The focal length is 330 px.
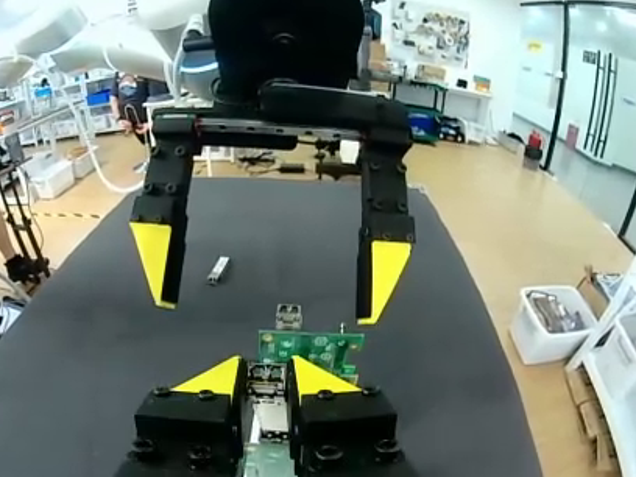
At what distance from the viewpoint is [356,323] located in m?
0.393

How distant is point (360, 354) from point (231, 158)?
287.8 centimetres

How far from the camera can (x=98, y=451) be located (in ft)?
0.703

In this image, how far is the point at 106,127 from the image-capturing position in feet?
12.630

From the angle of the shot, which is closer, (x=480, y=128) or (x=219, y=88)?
(x=219, y=88)

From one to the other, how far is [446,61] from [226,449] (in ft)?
15.078

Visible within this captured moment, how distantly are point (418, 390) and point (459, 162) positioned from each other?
3340 millimetres

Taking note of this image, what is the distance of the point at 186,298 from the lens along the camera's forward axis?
0.412 meters

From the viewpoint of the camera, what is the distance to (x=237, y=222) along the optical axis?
0.579 meters

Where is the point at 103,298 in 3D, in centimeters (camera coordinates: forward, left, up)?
(39.5, 30.4, -8.6)

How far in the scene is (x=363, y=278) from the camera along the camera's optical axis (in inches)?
5.68

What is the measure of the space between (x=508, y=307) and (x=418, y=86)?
315.6 centimetres

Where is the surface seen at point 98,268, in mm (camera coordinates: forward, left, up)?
(450, 354, -49)

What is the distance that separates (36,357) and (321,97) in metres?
0.442

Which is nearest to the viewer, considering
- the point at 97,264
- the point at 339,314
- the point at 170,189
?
the point at 170,189

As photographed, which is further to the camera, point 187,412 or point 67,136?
point 67,136

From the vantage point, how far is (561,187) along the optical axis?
2.948 metres

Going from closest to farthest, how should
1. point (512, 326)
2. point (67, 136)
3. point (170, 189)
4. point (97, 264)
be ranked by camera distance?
point (170, 189)
point (97, 264)
point (512, 326)
point (67, 136)

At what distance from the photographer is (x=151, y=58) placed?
344mm

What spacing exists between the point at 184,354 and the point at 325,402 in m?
0.309

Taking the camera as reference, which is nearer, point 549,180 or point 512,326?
point 512,326

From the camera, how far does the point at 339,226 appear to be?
22.69 inches

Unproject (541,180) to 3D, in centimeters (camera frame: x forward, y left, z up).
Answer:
(307.0, -255.1, 65.8)
